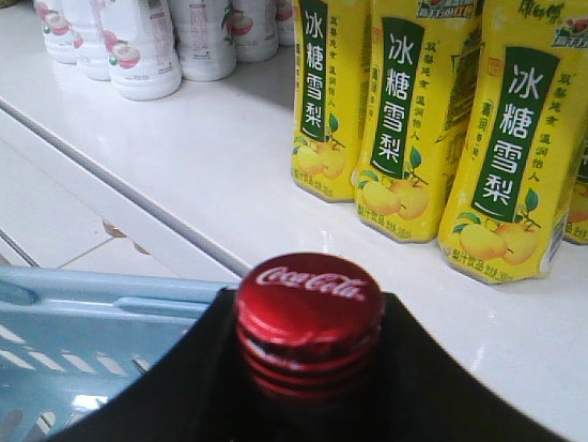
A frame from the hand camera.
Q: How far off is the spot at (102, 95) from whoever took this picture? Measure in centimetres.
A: The depth of the spot at (102, 95) is 50.9 cm.
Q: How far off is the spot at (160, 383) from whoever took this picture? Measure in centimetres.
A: Relative to the camera, the spot at (160, 383) sits at a depth of 8.0 cm.
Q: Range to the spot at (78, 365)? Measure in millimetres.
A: The spot at (78, 365) sits 309 mm from the camera.
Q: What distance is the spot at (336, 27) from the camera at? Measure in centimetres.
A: The range from the camera to the spot at (336, 27) is 28.7 cm.
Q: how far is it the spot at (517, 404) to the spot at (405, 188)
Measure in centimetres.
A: The straight-line distance between the spot at (517, 404) and the spot at (405, 188) is 12.5 cm.
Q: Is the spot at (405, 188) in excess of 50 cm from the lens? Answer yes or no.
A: No.
